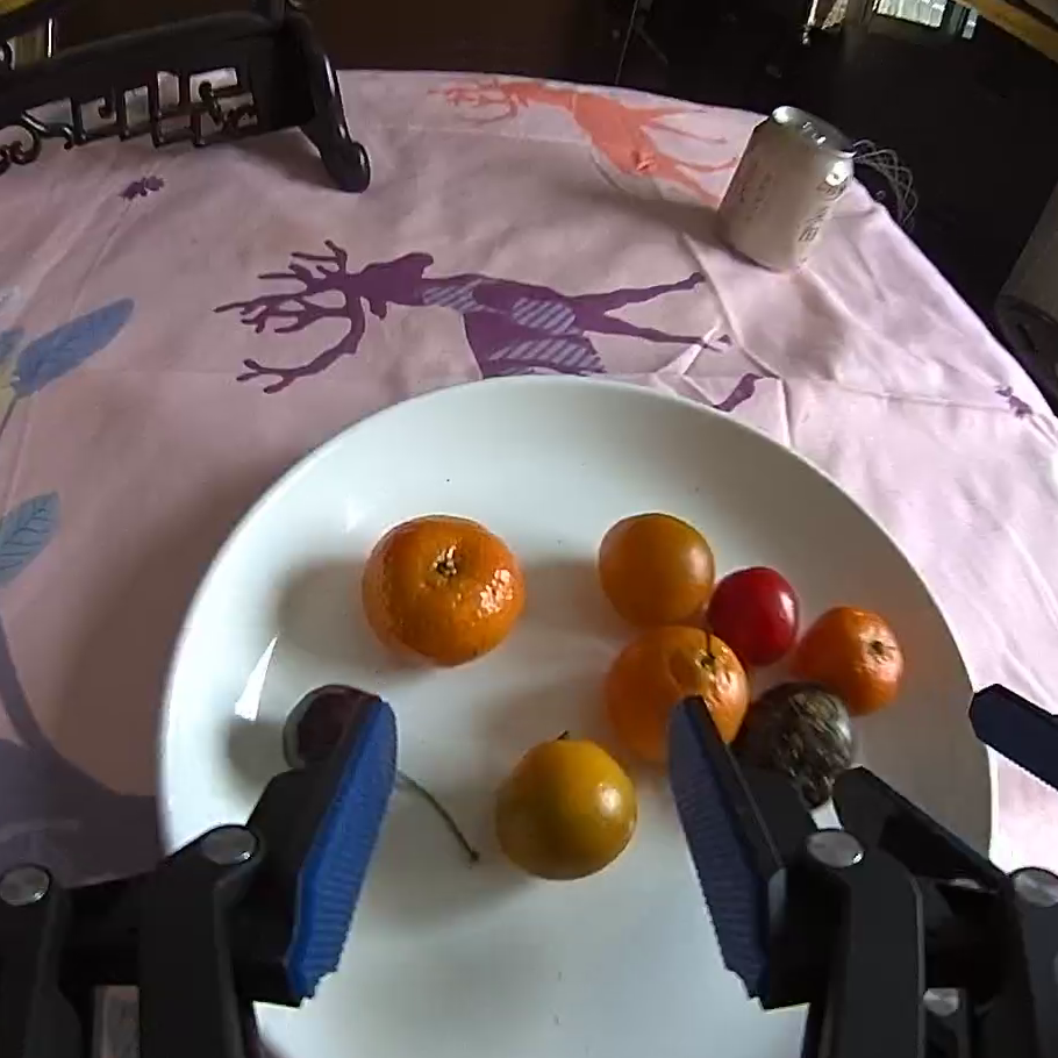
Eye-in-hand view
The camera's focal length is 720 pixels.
Q1. Measure the width of the orange fruit at [441, 585] from the image. Answer in inches.
A1. 1.7

Q2. please estimate depth for the plate at [530, 1037]
Answer in inches.
A2. 6.1

Q3. Quick one: depth of the orange fruit at [441, 585]? Answer in inches.
A3. 7.4

